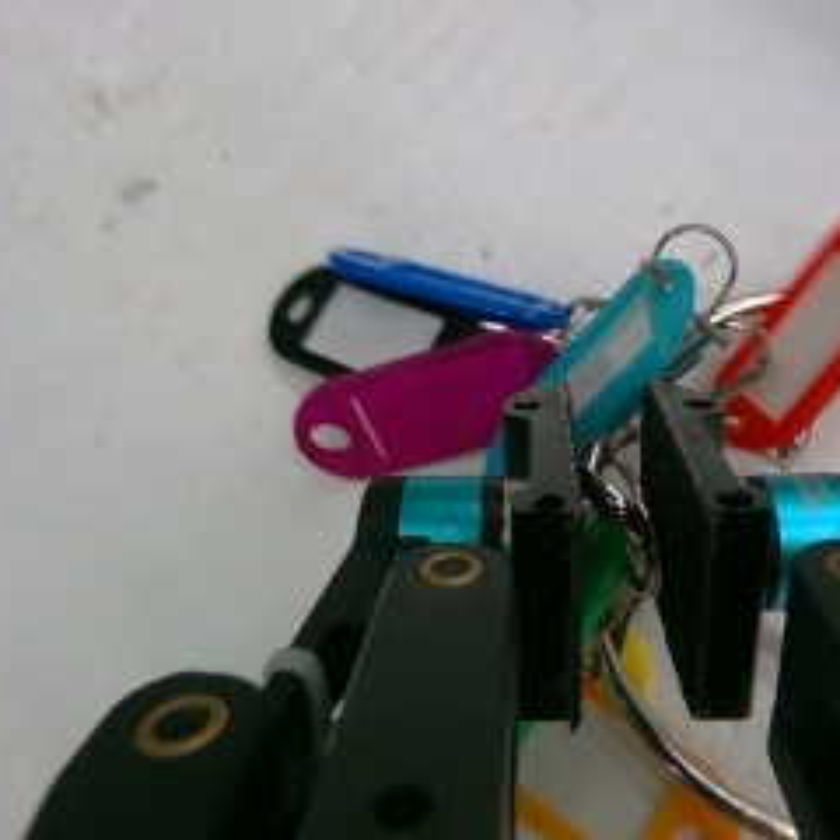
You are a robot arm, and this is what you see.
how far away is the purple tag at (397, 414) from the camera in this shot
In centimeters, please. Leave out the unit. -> 13.9
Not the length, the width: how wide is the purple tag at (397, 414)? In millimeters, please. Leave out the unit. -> 20
